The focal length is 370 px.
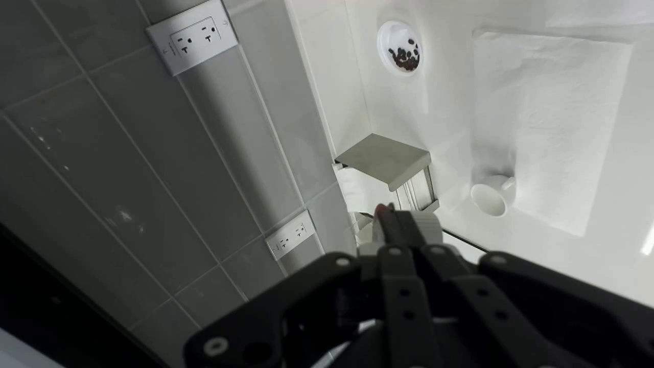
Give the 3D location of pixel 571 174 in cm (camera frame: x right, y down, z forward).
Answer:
(31.5, -1.5, 48.7)

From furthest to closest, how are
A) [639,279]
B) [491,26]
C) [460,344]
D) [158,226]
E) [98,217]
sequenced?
[158,226] > [98,217] > [639,279] > [491,26] > [460,344]

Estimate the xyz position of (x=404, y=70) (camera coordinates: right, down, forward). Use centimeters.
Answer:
(12.7, -19.5, 63.1)

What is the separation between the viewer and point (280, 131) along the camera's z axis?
70.2 cm

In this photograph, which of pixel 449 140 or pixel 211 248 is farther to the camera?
pixel 211 248

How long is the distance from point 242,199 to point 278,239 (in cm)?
13.7

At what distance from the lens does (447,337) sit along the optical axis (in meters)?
0.089

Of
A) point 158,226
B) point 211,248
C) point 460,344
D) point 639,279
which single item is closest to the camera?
point 460,344

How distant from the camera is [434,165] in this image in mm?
708

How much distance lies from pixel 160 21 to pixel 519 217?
620mm

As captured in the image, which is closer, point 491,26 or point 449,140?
point 491,26

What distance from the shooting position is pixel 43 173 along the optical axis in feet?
1.699

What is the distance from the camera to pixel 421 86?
0.619m

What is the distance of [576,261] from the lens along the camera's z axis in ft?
1.848

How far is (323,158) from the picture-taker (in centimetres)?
78.7

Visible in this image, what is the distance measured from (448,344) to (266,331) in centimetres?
4.3

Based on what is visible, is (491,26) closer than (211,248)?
Yes

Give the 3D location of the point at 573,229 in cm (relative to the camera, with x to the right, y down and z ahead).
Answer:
(34.6, 6.1, 53.4)

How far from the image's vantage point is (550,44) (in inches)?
16.48

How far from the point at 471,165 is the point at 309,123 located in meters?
0.309

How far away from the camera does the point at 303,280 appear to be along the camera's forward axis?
110 millimetres

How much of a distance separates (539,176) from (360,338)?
0.528m

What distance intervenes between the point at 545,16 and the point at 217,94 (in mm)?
465
